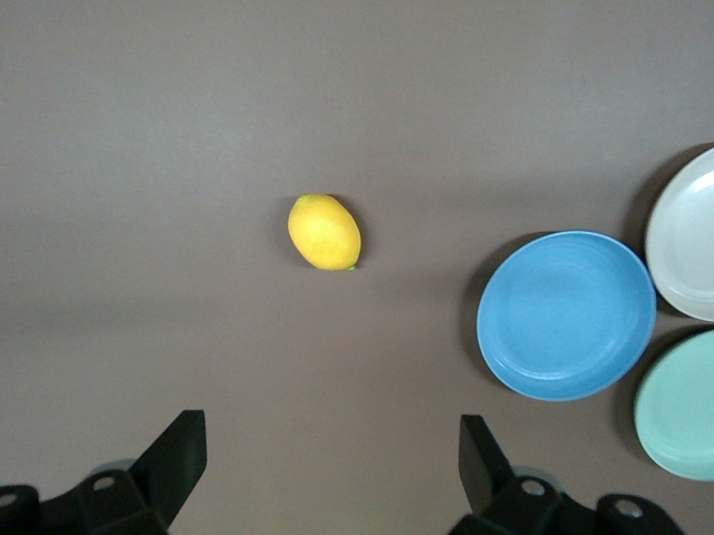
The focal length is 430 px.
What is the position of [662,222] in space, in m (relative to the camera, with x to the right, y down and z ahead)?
(0.326, -0.054, 0.463)

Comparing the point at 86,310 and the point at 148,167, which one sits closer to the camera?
the point at 148,167

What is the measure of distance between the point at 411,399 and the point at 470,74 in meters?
0.368

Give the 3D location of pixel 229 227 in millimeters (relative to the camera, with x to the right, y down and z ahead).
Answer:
(-142, -48, 469)

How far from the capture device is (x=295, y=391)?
516 millimetres

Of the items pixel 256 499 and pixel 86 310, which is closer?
pixel 86 310

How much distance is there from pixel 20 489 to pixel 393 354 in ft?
1.374

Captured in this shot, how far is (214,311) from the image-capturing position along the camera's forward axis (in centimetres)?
49.1

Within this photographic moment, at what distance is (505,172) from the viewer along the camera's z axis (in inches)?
18.08

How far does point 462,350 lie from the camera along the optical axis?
1.661ft

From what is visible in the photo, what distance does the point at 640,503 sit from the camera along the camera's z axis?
0.313ft

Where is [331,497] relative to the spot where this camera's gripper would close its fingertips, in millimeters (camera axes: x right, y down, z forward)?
(-26, 227, 386)

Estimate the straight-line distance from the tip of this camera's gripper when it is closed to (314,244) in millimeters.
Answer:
269

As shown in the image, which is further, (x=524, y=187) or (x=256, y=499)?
(x=256, y=499)

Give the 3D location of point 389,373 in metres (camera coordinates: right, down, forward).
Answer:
(0.035, 0.120, 0.512)

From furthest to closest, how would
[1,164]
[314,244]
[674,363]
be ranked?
[674,363] → [1,164] → [314,244]

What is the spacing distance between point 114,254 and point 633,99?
0.578 metres

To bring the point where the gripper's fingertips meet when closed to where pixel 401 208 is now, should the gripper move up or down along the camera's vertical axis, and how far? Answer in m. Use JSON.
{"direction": "up", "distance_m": 0.131}

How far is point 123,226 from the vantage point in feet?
1.533

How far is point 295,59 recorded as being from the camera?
0.431 metres

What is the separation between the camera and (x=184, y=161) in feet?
1.483

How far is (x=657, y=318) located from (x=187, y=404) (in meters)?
0.565

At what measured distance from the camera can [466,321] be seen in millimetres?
498

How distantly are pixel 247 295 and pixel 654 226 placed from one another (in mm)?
450

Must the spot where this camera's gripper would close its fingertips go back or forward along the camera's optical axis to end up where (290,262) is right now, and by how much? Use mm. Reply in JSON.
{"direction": "forward", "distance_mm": 315}

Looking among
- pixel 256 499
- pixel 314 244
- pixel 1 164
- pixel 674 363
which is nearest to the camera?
pixel 314 244

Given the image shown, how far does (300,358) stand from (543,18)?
1.448 ft
